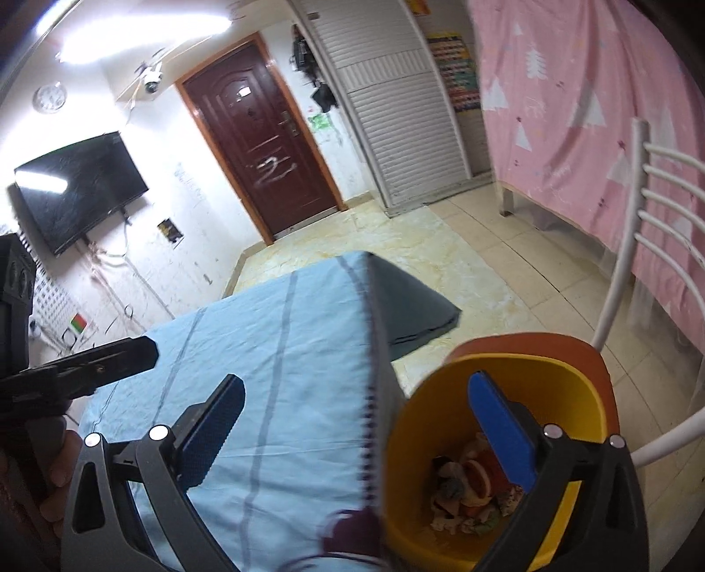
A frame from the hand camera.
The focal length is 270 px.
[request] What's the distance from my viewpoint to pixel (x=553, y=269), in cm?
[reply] Roughly 105.7 centimeters.
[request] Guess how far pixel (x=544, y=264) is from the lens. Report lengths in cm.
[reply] Roughly 110.4 centimeters.
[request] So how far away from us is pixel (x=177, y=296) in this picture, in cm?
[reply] Roughly 150.0 centimeters.
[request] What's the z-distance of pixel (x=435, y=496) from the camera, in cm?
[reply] Roughly 29.4 centimeters.
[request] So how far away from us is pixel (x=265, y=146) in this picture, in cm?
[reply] Roughly 211.1 centimeters.
